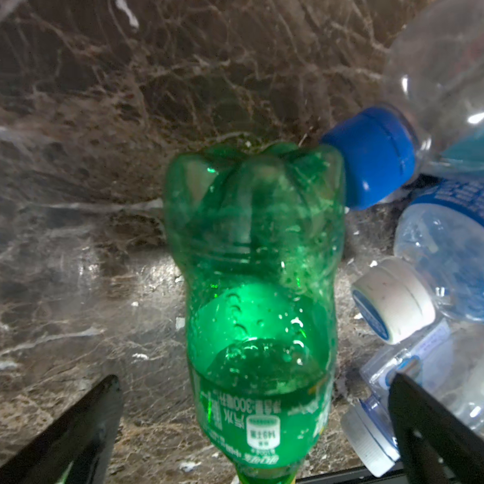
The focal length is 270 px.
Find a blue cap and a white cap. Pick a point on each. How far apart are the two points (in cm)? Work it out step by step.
Blue cap: at (370, 158), depth ≈ 8.8 cm
White cap: at (393, 299), depth ≈ 11.3 cm
Difference in the image plane ≈ 5.3 cm
Depth difference = 11.3 − 8.8 = 2.5 cm
Distance = √(difference in the image plane² + depth difference²) = √(5.3² + 2.5²) = 5.9 cm
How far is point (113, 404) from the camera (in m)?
0.09
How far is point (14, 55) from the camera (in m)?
0.09
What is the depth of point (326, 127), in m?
0.13
